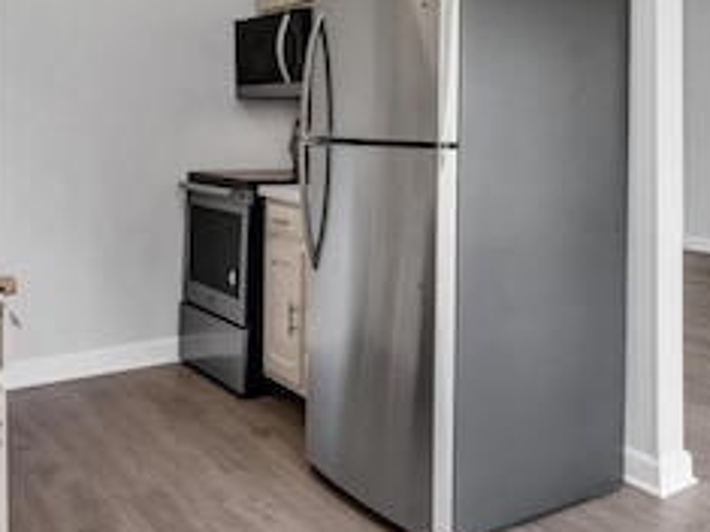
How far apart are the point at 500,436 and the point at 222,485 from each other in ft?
3.43

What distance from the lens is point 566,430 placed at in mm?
2790

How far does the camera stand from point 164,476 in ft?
10.8

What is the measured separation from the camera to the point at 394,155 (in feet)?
8.59

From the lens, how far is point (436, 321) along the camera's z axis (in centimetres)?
254

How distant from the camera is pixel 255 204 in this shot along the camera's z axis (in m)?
3.95

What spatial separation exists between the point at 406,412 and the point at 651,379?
86 centimetres

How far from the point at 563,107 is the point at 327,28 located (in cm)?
86

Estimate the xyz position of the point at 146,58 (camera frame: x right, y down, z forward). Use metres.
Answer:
(-1.03, -1.07, 4.42)

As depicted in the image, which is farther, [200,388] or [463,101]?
[200,388]

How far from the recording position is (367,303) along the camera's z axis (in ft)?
9.22

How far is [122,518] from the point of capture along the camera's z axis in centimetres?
299

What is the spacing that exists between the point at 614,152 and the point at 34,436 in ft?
8.24

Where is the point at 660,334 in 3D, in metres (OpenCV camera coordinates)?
(1.04, 0.22, 2.81)

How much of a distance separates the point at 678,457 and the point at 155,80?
307 cm

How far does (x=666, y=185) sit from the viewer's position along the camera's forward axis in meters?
2.74

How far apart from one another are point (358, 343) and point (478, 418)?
0.48m

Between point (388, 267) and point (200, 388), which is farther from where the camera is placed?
point (200, 388)

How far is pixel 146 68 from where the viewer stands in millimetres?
4429

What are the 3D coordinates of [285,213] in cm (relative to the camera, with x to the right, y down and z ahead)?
(-27, -25, 378)

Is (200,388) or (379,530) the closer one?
(379,530)
